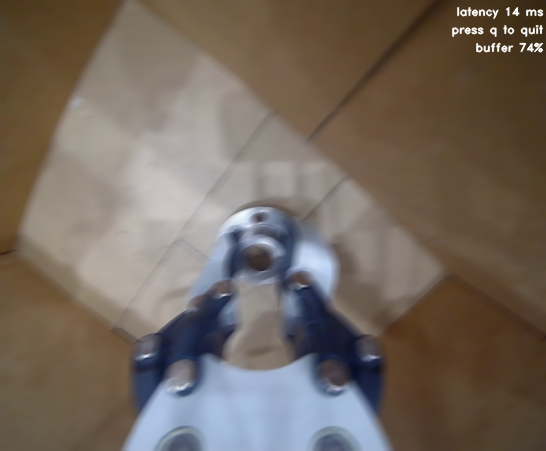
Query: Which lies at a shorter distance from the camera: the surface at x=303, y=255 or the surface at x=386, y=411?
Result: surface at x=303, y=255
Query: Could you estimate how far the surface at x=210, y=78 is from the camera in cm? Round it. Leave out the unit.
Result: 12
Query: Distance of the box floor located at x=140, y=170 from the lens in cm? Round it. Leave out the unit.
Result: 14
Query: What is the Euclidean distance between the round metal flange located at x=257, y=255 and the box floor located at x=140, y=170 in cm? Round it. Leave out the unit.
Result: 10
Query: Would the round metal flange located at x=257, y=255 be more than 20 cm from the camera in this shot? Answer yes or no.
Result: no
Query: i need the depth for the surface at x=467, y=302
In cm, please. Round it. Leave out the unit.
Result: 13
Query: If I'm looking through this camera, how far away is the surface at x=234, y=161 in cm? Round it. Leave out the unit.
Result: 14
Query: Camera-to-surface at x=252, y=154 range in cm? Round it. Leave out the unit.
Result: 14
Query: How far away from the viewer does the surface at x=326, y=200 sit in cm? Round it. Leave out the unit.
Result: 14
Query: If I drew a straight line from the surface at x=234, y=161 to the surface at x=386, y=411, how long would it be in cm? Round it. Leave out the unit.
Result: 19
